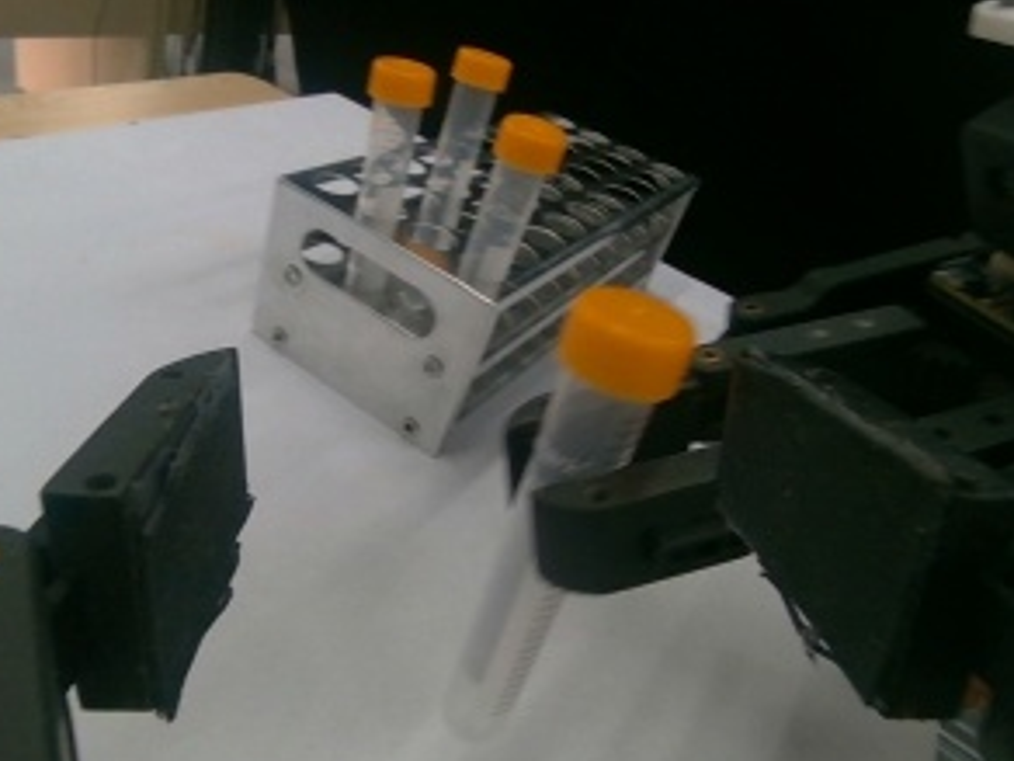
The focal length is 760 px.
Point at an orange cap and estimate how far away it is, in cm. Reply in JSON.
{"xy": [630, 338], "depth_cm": 11.9}
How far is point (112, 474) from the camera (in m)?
0.073
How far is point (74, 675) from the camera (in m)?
0.076
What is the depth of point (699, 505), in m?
0.129
